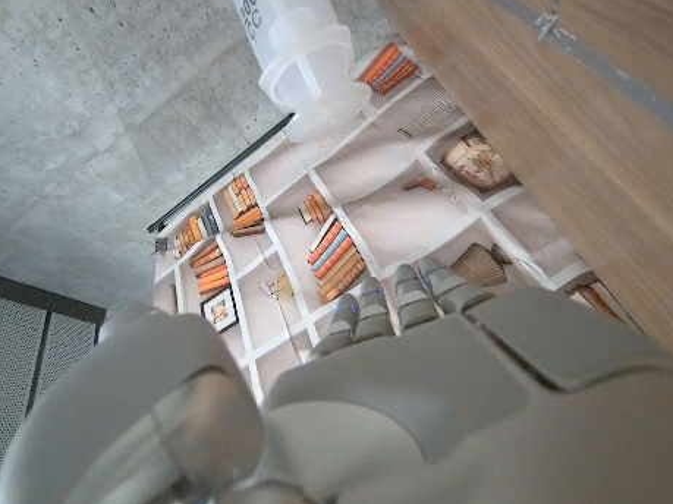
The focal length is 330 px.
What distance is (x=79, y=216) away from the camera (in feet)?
3.457

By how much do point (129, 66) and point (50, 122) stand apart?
26.6cm

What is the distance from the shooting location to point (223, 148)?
40.50 inches

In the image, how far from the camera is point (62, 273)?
3.974ft

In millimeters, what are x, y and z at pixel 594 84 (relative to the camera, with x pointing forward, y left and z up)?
(312, -234, 140)

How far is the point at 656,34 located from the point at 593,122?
105 millimetres

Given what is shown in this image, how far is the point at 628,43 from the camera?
0.856ft

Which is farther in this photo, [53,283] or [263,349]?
[53,283]

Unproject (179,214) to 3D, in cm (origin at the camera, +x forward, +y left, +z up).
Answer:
(102.8, 50.8, 11.0)

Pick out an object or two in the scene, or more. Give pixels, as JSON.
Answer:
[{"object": "syringe", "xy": [295, 50]}]

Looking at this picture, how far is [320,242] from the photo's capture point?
690 millimetres

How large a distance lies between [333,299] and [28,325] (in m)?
1.268

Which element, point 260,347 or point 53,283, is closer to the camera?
point 260,347

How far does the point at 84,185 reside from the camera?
982 mm

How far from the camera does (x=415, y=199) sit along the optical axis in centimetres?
62.9

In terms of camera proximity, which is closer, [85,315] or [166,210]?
[166,210]

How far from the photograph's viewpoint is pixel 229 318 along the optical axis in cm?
71.3

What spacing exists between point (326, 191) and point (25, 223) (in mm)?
1026
